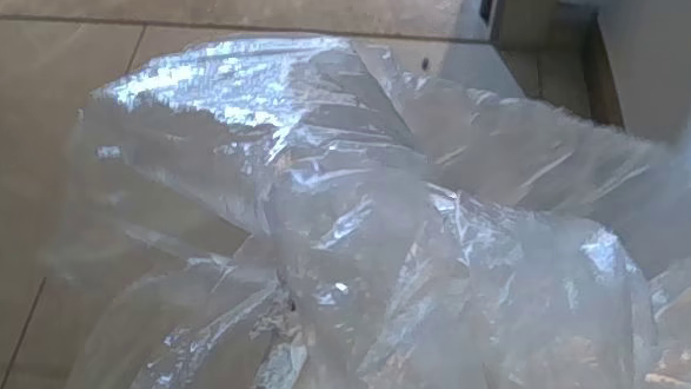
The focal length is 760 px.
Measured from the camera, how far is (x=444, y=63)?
46.05 inches

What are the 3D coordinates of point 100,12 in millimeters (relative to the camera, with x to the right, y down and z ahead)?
(-400, -293, 1249)

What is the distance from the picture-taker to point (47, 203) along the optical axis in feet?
3.219

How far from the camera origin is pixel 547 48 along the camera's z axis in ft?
3.893

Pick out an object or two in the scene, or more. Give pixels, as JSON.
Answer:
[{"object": "trash bag", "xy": [487, 296]}]

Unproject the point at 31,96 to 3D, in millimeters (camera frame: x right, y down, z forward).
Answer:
(-463, -143, 1115)

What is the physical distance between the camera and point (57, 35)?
1.207m

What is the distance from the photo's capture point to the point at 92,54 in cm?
117.7

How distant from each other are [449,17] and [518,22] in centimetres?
12.5

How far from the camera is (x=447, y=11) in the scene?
1249 mm

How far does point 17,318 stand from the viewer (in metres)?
0.868

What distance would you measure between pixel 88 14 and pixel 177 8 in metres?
0.143

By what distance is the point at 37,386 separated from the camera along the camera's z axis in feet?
2.658
